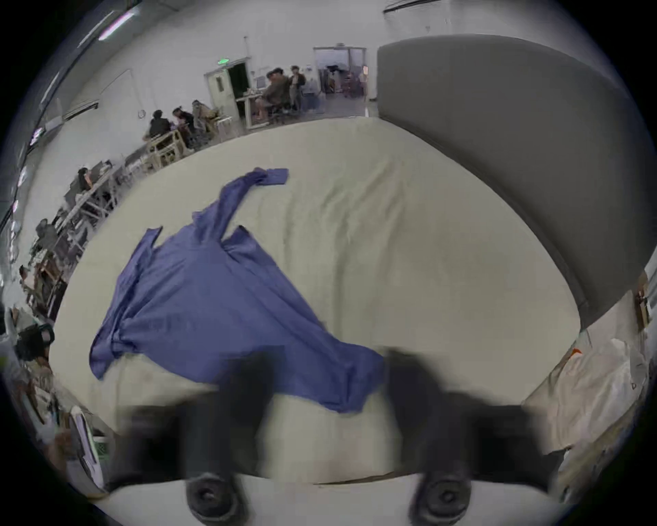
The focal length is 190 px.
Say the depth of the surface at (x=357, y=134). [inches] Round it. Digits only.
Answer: 30
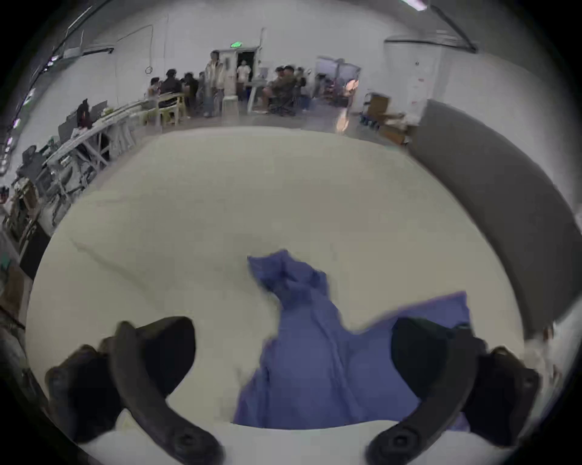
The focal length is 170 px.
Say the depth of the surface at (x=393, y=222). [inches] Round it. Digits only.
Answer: 18
